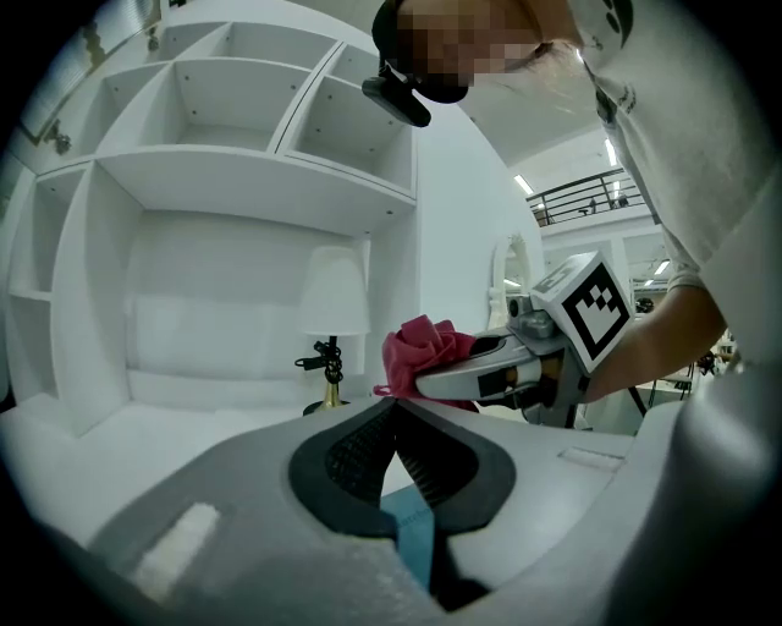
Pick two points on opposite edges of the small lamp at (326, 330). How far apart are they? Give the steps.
Actual span: about 12.4 cm
Endpoints: (299, 329), (366, 333)
Apparent span = sqrt((366 - 299)^2 + (333 - 329)^2) = 67 px
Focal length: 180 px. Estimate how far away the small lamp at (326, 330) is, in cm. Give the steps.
Depth = focal length * actual span / apparent span = 180 * 12.4 / 67 = 33.3 cm
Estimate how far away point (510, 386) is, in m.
0.126
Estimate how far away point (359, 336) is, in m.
0.547
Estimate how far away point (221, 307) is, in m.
0.365
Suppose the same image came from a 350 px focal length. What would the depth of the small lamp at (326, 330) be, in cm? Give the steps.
Depth = focal length * actual span / apparent span = 350 * 12.4 / 67 = 64.8 cm
